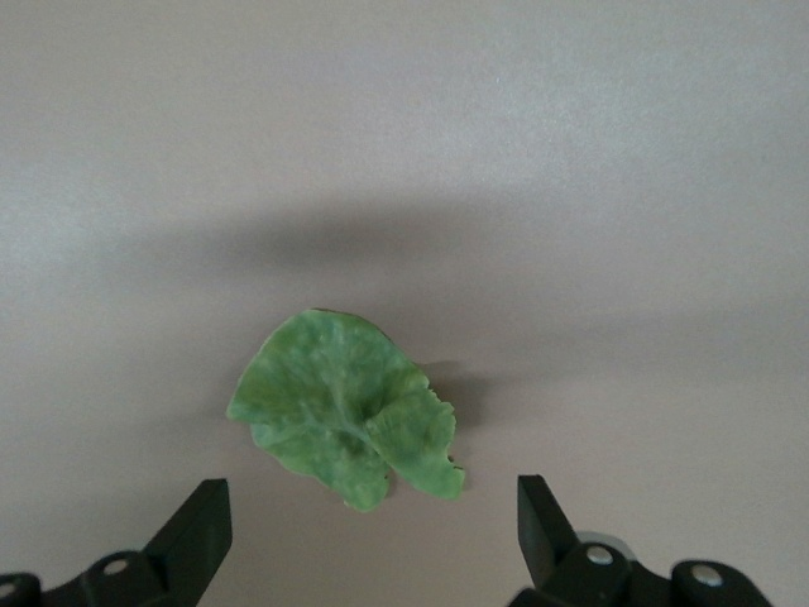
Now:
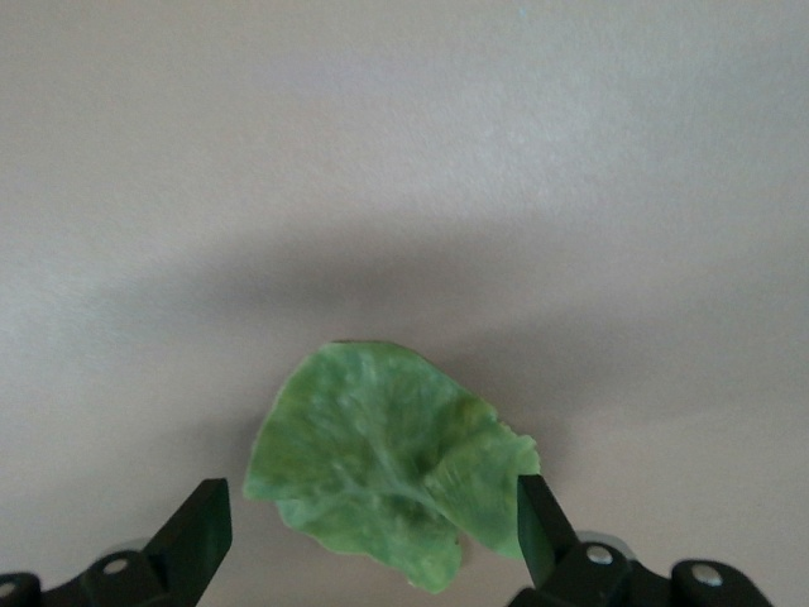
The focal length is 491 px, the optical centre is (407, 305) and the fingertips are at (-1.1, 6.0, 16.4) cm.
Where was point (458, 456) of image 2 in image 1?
[394, 410]
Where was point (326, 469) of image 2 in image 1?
[294, 405]
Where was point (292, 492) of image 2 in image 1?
[265, 419]
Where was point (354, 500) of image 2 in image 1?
[311, 431]
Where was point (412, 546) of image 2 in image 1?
[350, 474]
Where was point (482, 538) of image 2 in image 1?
[402, 472]
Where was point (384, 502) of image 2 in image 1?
[334, 436]
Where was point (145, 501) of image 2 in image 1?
[149, 413]
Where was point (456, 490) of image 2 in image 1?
[388, 433]
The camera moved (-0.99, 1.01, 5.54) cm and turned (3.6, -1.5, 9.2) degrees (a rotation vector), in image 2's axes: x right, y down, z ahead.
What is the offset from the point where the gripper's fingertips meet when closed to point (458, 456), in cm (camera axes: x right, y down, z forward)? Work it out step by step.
Same point in image 1: (394, 410)
Lens distortion: small
Corrected for the turn = (394, 410) rotated by (-3.6, 1.5, -9.2) degrees = (426, 442)
Parallax in x = 426 - 458 = -32 px
Pixels from centre = 426 - 407 = 19 px
Depth = (focal length × move right - pixels from centre × move ahead) / parallax = (491 × (-0.99) - 19 × 5.54) / (-32) = (-486.09 - 105.26) / (-32) = -591.35 / (-32) = 18.5 cm
Right of the camera = (x - centre x) × depth / focal length = (458 - 407) × 18.5 / 491 = 1.9 cm
Down from the camera = (y - centre y) × depth / focal length = (456 - 305) × 18.5 / 491 = 5.7 cm
Offset = (right, down, depth) - fingertips = (1.9, 5.7, 18.5) - (-1.1, 6.0, 16.4) = (3.0, -0.3, 2.1) cm
Between the fingers? no
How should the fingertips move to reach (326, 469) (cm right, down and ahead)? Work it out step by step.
Same point in image 1: (294, 405)
Lens distortion: small
Corrected for the turn = (294, 405) rotated by (-3.6, 1.5, -9.2) degrees = (326, 453)
Parallax in y = 453 - 469 = -16 px
Pixels from centre = 453 - 305 = 148 px
Depth = (focal length × move down - pixels from centre × move ahead) / parallax = (491 × 1.01 - 148 × 5.54) / (-16) = (495.91 - 819.92) / (-16) = -324.01 / (-16) = 20.3 cm
Right of the camera = (x - centre x) × depth / focal length = (326 - 407) × 20.3 / 491 = -3.3 cm
Down from the camera = (y - centre y) × depth / focal length = (469 - 305) × 20.3 / 491 = 6.8 cm
Offset = (right, down, depth) - fingertips = (-3.3, 6.8, 20.3) - (-1.1, 6.0, 16.4) = (-2.2, 0.8, 3.9) cm
Between the fingers? no
